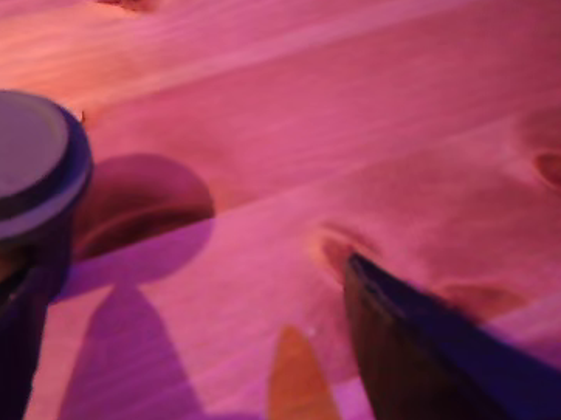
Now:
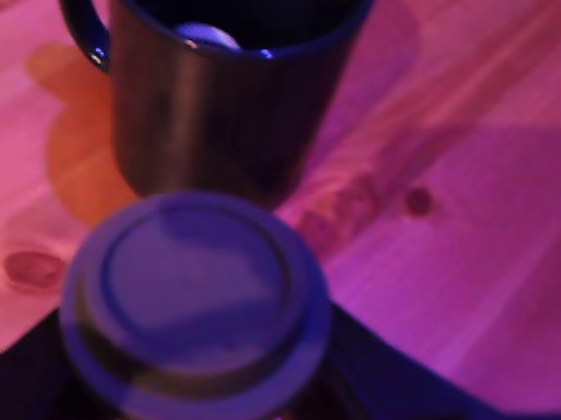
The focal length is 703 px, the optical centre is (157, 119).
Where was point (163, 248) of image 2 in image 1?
moved
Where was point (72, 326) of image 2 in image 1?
on the gripper
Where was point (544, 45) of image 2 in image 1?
out of view
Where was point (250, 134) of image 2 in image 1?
out of view
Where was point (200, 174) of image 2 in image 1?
out of view
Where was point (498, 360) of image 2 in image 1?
out of view
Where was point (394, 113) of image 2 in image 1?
out of view
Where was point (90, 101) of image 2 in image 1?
out of view
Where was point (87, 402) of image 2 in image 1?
on the gripper
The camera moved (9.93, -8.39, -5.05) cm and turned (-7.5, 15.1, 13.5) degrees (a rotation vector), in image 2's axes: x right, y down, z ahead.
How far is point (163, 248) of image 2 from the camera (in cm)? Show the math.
Match in image 1: it moved, so can't triangulate
Estimated depth ≈ 9.5 cm
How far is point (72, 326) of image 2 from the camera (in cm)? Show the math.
Match in image 1: it moves with the camera, so can't triangulate
Estimated depth ≈ 9.2 cm
